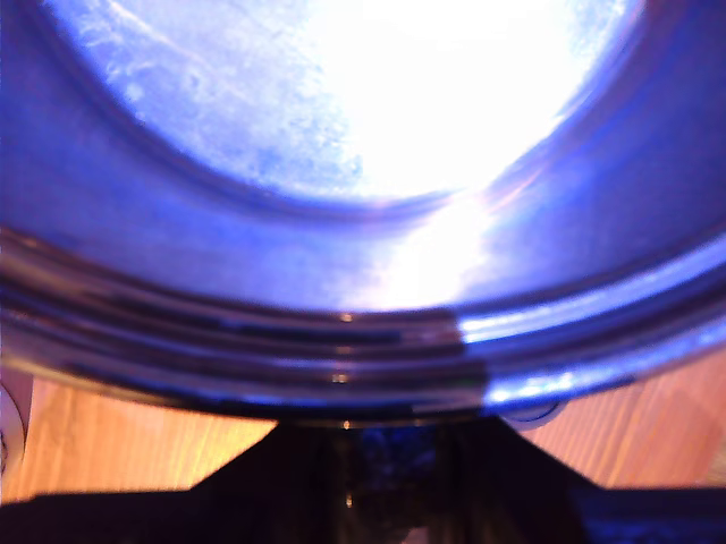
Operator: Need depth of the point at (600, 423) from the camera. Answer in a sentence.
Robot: The point at (600, 423) has a depth from the camera of 0.223 m.
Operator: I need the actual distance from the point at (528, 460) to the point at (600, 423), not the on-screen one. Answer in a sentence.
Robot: Between the point at (528, 460) and the point at (600, 423), the distance is 0.156 m.
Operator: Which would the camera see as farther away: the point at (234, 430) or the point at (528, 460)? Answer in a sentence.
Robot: Between the point at (528, 460) and the point at (234, 430), the one that lies farther from the camera is the point at (234, 430).
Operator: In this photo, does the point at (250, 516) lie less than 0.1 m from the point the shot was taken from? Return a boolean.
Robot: True
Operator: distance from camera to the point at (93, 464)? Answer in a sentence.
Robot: The camera's distance to the point at (93, 464) comes out to 0.205 m.
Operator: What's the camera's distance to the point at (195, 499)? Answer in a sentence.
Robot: The point at (195, 499) is at a depth of 0.060 m.
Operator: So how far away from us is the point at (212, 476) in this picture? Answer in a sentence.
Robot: Measured from the camera, the point at (212, 476) is 0.084 m away.
